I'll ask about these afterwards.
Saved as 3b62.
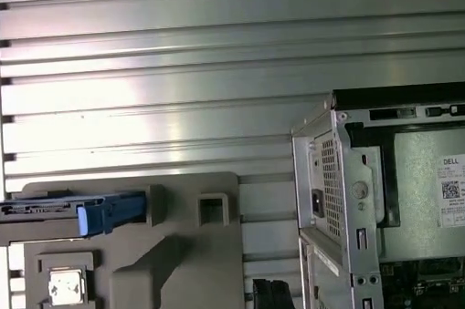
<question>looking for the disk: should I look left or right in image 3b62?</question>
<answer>left</answer>
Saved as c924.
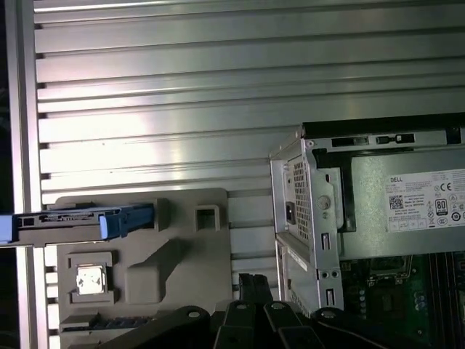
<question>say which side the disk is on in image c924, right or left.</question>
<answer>left</answer>
